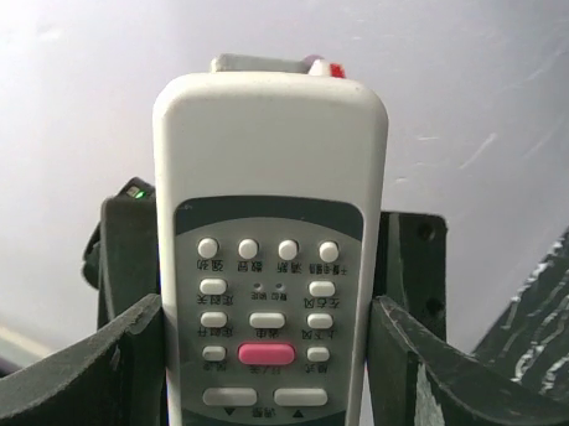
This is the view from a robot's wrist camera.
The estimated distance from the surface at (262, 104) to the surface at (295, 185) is 2.0 centimeters.
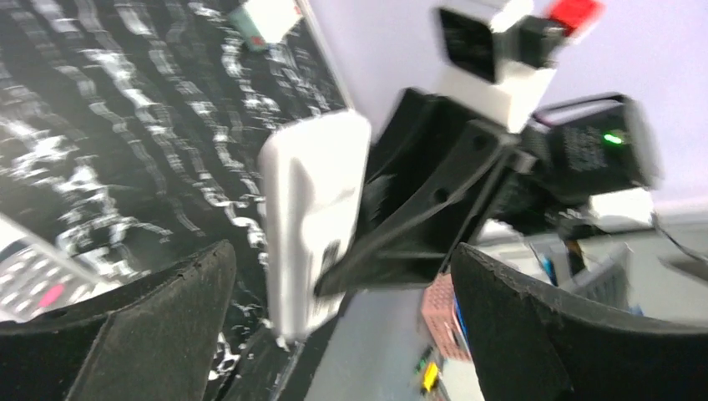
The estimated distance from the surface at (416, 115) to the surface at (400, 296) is 64.8 centimeters.
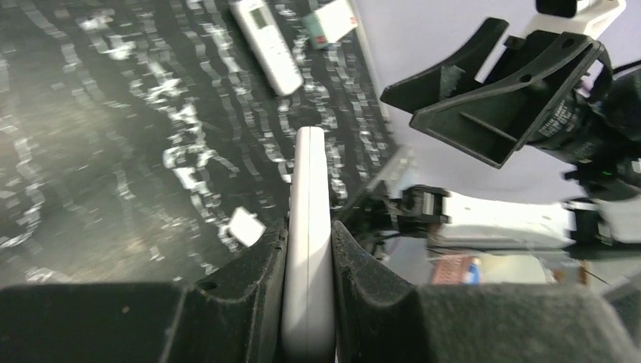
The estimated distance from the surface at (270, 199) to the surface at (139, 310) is 41.3 centimeters.
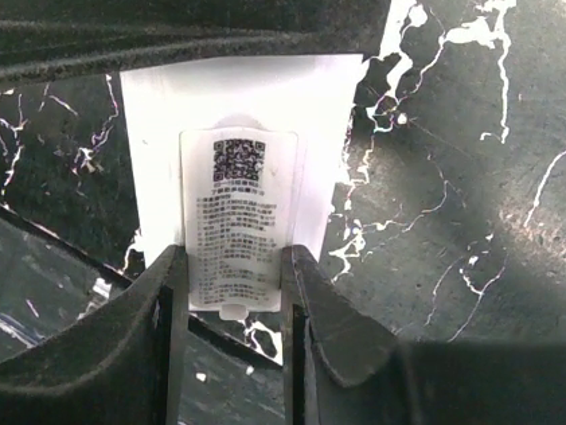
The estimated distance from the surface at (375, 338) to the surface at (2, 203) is 28.8 centimeters.
